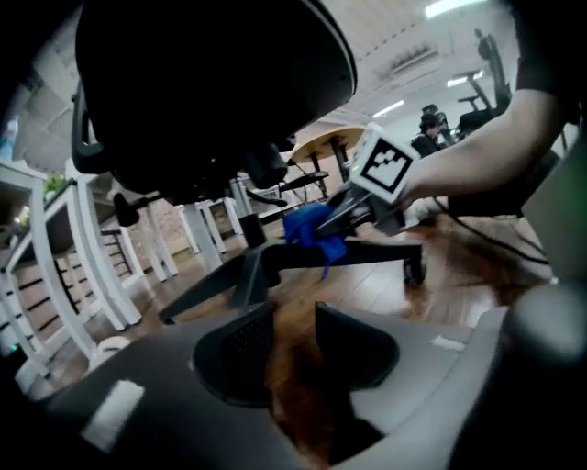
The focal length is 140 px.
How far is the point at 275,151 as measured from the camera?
20.5cm

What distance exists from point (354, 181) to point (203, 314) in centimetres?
54.3

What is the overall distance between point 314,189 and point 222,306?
11.421 feet

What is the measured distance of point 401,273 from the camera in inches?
11.37

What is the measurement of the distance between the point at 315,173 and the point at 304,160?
0.775m

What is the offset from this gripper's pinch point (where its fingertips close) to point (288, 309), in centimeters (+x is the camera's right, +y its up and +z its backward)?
(-1.9, -13.1, -20.3)

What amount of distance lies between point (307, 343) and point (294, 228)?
211 mm

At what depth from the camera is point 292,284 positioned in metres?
0.418

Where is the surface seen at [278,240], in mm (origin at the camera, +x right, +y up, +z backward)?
(-32, -14, -302)

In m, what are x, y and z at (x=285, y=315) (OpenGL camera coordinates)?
(-0.017, -0.190, -0.297)

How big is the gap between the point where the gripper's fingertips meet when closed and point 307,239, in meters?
0.139

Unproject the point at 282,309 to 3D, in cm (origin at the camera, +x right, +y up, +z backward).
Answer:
(-2.5, -18.8, -31.8)

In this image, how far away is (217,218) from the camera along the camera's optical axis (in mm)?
2451

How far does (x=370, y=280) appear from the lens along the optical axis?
1.026 feet

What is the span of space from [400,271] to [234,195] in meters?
0.443

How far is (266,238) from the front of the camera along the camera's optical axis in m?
0.314

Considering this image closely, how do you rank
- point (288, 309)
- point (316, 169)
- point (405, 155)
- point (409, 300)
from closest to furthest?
point (405, 155) < point (409, 300) < point (288, 309) < point (316, 169)

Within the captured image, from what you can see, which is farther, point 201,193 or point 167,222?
point 167,222

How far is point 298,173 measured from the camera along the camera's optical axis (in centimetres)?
311.9

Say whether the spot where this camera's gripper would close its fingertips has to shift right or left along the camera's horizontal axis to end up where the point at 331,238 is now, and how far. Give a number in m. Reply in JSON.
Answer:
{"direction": "right", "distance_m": 0.063}

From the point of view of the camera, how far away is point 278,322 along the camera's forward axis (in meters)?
0.281

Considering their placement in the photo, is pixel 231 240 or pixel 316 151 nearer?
pixel 316 151

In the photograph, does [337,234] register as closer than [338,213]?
No

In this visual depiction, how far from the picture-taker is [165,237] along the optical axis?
200.8 centimetres

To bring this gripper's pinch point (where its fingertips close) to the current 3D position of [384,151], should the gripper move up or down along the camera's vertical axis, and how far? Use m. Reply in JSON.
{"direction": "up", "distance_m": 0.146}

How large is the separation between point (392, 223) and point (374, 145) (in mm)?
131

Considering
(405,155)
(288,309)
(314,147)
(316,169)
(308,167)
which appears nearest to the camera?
(405,155)
